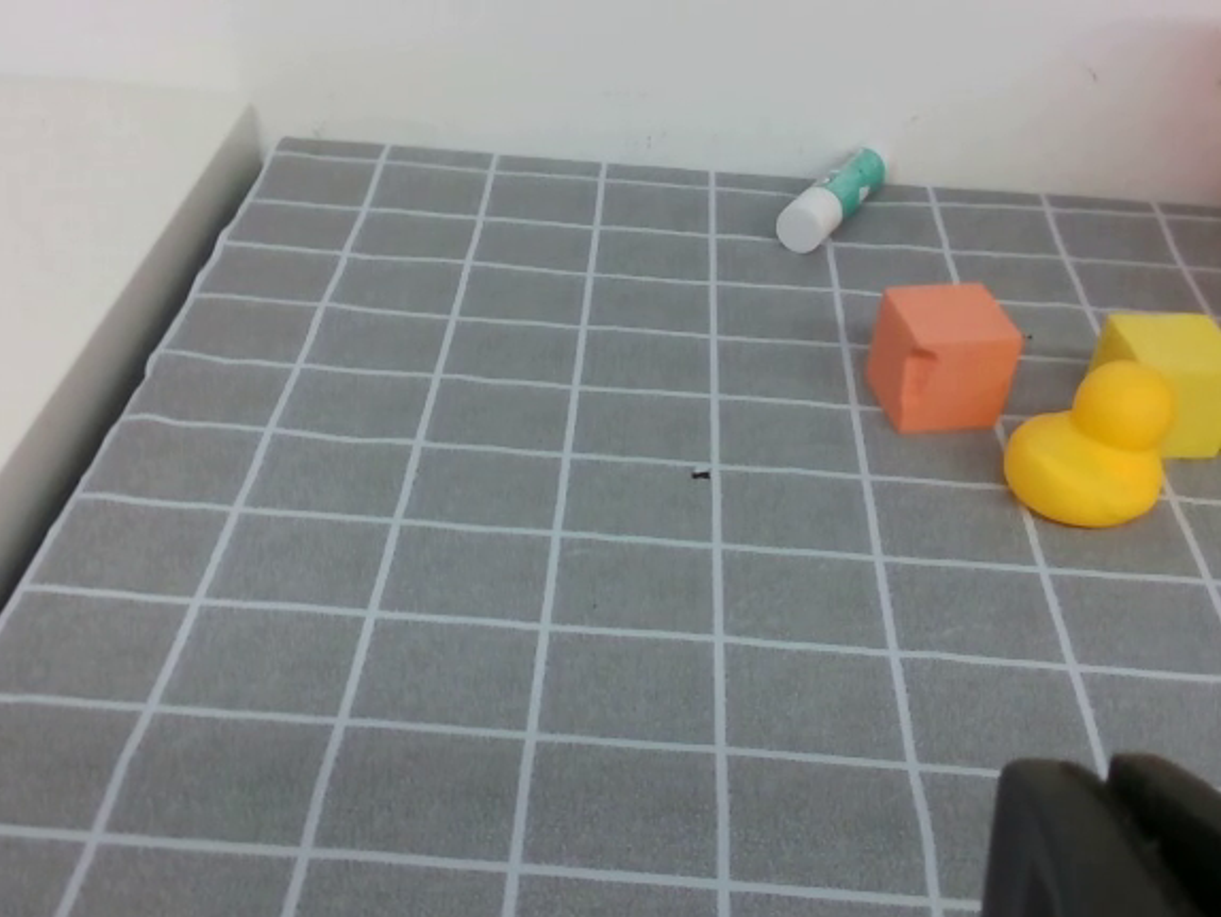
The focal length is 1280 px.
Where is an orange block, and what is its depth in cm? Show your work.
Position in the image: (947, 345)
Edge pixels: (868, 357), (1017, 357)
Size in pixels = 1017 - 868 = 149 px
True size ≈ 5.1 cm
Depth = focal length · true size / size in pixels = 1280 · 5.1 / 149 = 43.8 cm
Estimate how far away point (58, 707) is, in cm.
34.0
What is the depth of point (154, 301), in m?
0.499
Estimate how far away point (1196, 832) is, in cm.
9.5
